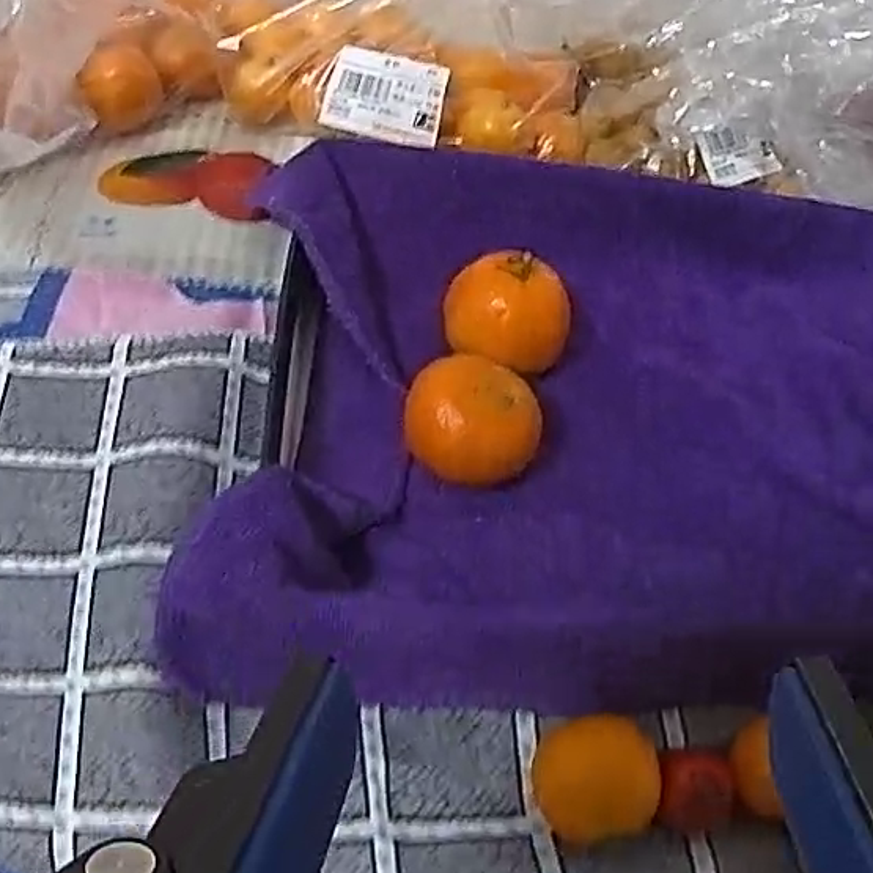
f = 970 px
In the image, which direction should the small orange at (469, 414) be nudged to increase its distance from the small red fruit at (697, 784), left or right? left
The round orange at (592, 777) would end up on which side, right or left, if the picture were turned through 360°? right
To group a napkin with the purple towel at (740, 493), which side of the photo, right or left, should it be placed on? right
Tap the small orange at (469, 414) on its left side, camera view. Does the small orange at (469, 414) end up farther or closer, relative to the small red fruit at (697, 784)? closer
